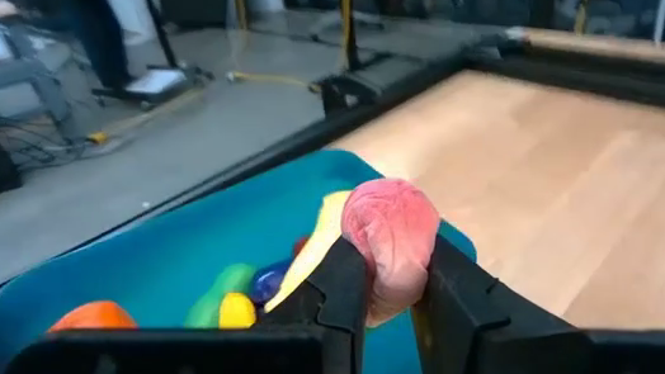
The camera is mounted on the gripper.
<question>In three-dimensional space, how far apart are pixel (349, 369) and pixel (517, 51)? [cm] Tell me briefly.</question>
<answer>Around 50.9 centimeters.</answer>
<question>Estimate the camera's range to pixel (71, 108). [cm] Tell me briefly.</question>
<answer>Looks like 312.2 centimeters.</answer>
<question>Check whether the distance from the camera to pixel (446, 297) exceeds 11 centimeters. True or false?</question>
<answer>false</answer>
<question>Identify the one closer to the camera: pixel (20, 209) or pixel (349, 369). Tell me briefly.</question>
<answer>pixel (349, 369)</answer>
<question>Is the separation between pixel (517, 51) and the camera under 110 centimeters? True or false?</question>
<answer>true</answer>
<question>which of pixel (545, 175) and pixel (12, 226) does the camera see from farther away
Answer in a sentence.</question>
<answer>Pixel (12, 226) is further.</answer>
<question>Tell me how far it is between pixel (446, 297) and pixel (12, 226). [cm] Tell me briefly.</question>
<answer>About 255.0 centimeters.</answer>
